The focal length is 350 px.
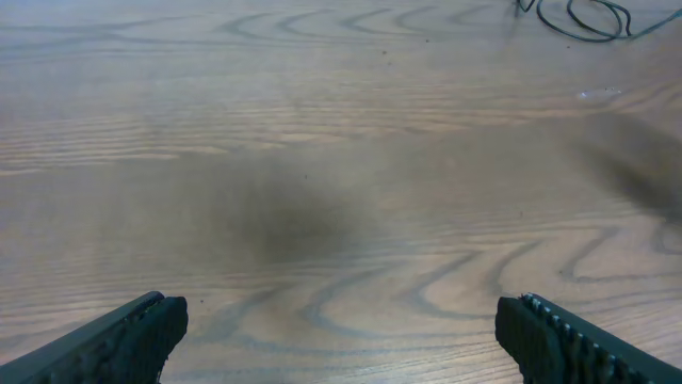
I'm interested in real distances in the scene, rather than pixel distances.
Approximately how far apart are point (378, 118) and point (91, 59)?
437mm

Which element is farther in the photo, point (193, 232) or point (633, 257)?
point (633, 257)

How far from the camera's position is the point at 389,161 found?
0.461 metres

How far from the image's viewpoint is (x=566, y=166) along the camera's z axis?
0.480 metres

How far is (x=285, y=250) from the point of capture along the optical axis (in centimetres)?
39.2

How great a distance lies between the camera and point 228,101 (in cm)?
49.1

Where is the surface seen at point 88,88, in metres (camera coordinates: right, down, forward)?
(-0.361, -0.148, 0.484)

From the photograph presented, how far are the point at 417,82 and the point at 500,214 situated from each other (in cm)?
23.8

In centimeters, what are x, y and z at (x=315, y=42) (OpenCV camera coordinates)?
(-4.6, -24.5, 56.4)

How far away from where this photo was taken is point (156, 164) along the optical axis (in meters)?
0.432

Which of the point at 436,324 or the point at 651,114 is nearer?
the point at 436,324

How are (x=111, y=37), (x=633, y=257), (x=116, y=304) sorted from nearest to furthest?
1. (x=116, y=304)
2. (x=633, y=257)
3. (x=111, y=37)

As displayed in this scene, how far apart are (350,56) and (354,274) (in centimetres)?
35.4

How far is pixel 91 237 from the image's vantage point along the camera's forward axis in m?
0.382

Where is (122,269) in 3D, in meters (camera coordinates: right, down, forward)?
(-0.238, 0.082, 0.368)

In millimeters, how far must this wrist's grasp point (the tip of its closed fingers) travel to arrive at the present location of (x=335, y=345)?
281

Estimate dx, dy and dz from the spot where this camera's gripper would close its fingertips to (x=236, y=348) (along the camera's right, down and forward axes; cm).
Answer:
(-10.6, 12.0, 24.5)

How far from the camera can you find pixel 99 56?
515 millimetres

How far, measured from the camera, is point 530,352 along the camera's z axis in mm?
80

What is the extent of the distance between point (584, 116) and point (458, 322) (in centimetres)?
39.1

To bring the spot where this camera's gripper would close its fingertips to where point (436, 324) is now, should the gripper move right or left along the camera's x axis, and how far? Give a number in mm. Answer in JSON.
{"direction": "right", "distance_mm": 98}

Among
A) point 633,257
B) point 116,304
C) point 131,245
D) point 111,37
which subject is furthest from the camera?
point 111,37

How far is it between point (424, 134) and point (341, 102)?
12.8 cm

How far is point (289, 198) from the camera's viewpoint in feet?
1.388

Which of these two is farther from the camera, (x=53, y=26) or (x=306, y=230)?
(x=53, y=26)

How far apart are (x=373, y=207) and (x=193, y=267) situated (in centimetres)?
21.6

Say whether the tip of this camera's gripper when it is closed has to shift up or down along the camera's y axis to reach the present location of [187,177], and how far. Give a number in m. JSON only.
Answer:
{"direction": "up", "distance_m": 0.052}
